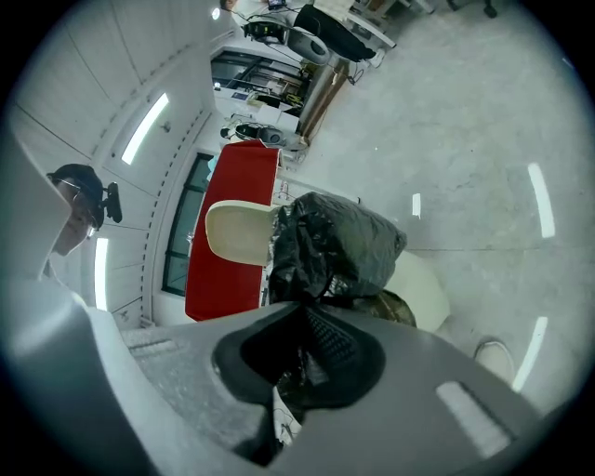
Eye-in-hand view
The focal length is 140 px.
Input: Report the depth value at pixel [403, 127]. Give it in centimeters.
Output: approx. 52.7cm
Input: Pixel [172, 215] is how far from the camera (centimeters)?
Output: approx. 262.9cm
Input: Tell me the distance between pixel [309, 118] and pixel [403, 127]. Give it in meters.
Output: approx. 2.814m
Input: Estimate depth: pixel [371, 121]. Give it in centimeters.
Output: approx. 78.8cm
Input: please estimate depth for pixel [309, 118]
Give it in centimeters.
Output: approx. 251.6cm
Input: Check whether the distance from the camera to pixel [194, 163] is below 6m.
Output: yes
